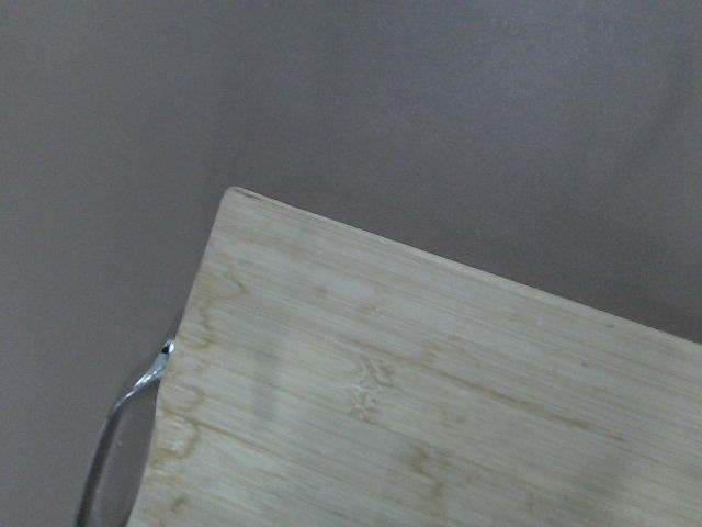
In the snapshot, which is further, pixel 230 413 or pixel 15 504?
pixel 15 504

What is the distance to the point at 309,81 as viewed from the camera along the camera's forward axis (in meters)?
0.20

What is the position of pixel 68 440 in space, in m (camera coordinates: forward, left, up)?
(0.210, 0.118, -0.074)

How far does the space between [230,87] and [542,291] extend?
144 millimetres

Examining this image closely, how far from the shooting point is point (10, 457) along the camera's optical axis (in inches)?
8.36

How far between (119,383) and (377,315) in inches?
4.39

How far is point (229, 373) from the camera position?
189 mm

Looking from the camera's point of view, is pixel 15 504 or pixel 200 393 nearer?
pixel 200 393

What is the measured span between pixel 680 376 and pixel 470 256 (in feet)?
0.27

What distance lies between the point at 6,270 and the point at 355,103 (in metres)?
0.16

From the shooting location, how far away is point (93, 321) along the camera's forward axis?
0.21 metres

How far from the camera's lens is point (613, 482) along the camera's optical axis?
0.18m

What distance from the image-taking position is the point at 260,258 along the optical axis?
188 millimetres

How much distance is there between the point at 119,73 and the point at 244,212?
0.275 ft

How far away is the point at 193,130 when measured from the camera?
206 millimetres

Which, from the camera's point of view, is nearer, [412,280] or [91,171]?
[412,280]

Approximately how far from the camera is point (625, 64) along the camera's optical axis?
7.47 inches

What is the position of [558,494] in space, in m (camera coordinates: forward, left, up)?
(0.178, -0.073, -0.082)

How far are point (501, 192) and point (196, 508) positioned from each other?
16.5 centimetres

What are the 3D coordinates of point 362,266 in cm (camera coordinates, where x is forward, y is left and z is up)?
(18.5, -0.4, -0.2)

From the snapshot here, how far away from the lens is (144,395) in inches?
7.97
